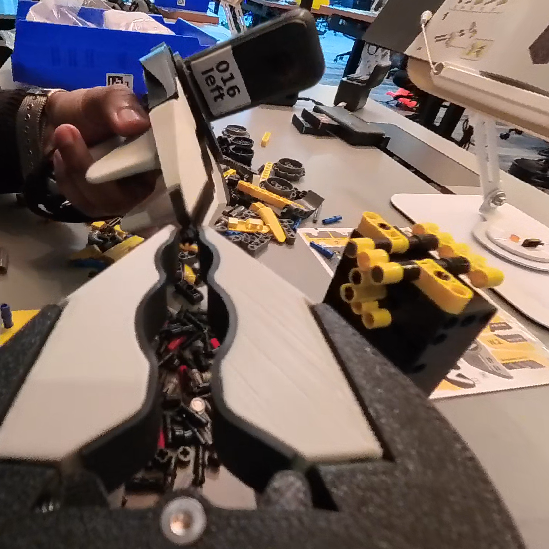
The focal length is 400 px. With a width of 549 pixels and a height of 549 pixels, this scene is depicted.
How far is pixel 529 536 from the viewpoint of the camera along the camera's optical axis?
21.2 centimetres

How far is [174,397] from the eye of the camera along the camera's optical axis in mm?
205

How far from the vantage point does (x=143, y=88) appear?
575mm

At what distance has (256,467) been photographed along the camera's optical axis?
0.240 feet

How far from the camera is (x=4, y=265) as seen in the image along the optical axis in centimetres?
24.2

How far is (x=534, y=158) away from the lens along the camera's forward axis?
3579mm

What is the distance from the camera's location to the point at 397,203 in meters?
0.486

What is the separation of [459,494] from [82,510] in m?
0.055

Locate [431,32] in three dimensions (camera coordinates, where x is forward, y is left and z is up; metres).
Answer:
(0.433, -0.146, 0.240)

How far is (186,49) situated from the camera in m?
0.568

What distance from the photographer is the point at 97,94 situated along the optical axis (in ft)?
0.698

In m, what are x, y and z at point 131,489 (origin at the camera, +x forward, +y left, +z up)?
(0.166, 0.064, -0.094)

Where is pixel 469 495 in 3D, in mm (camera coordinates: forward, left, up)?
(67, -27, -32)
